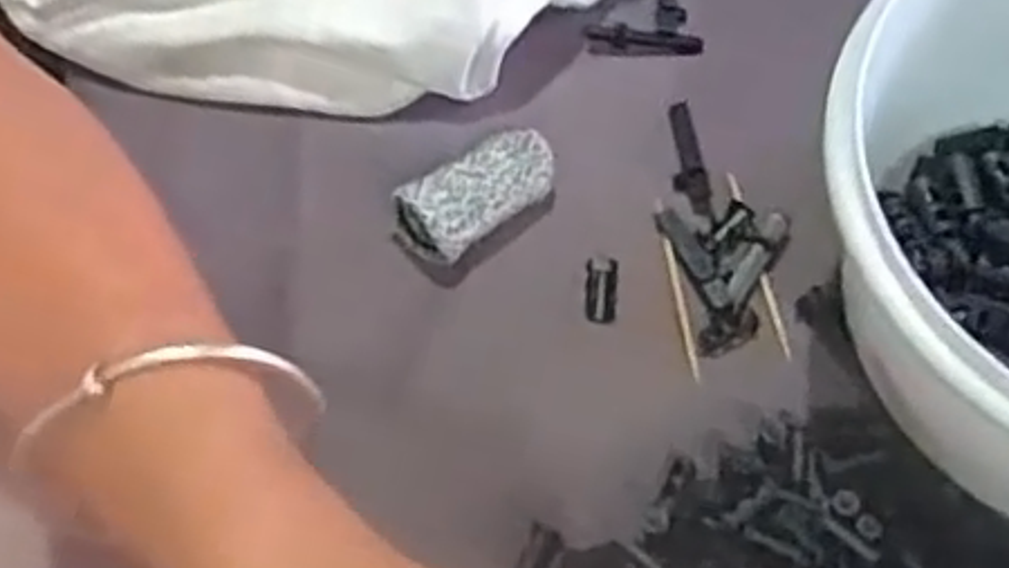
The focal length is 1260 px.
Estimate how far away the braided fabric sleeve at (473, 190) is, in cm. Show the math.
Edge pixels: (402, 240), (554, 155)
Actual size ≈ 4.9 cm
Size in the image = √((554 − 402)² + (240 − 155)²) = 174 px
Distance = focal length × actual size ÷ size in the image = 1260 × 4.9 ÷ 174 = 35.5 cm
